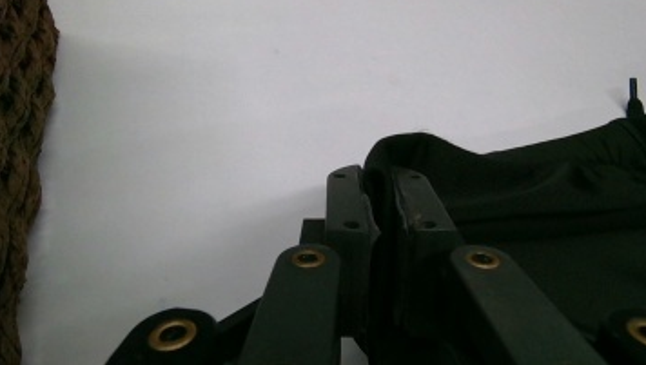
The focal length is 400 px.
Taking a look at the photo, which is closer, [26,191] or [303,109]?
[26,191]

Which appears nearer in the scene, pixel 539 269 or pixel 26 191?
pixel 26 191

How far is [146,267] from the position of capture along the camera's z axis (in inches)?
5.29

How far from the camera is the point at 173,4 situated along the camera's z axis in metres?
0.227

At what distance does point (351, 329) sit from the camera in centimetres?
8.2

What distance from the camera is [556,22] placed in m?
0.279

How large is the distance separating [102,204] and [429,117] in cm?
14.9

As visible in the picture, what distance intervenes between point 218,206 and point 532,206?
133mm

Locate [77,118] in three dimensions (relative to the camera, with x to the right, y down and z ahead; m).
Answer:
(-0.102, -0.026, 0.169)

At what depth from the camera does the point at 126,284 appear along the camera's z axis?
13.0cm

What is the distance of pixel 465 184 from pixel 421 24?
0.128m

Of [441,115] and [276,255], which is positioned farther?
[441,115]

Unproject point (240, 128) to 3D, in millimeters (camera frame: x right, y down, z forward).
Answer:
(-36, -24, 178)

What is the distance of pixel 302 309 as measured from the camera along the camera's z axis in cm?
6.1

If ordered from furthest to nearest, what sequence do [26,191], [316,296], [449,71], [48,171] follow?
1. [449,71]
2. [48,171]
3. [26,191]
4. [316,296]

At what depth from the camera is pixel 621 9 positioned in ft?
1.011

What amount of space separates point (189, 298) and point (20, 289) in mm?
46

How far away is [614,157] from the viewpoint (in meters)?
0.199

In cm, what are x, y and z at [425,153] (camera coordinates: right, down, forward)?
(4.6, -1.3, 17.4)

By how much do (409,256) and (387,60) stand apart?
166mm

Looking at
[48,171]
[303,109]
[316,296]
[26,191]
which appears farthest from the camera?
[303,109]

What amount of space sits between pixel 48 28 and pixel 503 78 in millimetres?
230

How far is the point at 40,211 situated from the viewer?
0.142 metres
